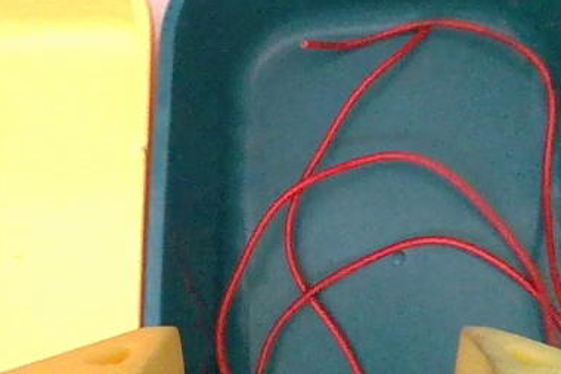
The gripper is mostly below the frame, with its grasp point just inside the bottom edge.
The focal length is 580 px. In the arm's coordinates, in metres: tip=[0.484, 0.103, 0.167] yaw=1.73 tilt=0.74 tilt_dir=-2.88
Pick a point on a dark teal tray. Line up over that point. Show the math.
Dark teal tray: pixel (247, 101)
Spot straight below the gripper: (351, 327)
Error right in the image: about -0.045 m
Error up in the image: about 0.096 m
Image right, in the arm's axes = (cos(yaw), sin(yaw)) = (cos(1.73), sin(1.73)) = (-0.159, 0.987)
Image up, in the arm's axes = (-sin(yaw), cos(yaw)) = (-0.987, -0.159)
Move = error right * image right + error up * image up = -0.045 * (-0.159, 0.987) + 0.096 * (-0.987, -0.159) = (-0.088, -0.060) m
New position = tip + move = (0.484, 0.103) + (-0.088, -0.060) = (0.396, 0.043) m
Distance to move = sqrt((-0.088)^2 + (-0.060)^2) = 0.107 m
Lined up before the move (within 0.02 m)? 0.107 >= 0.02, so no
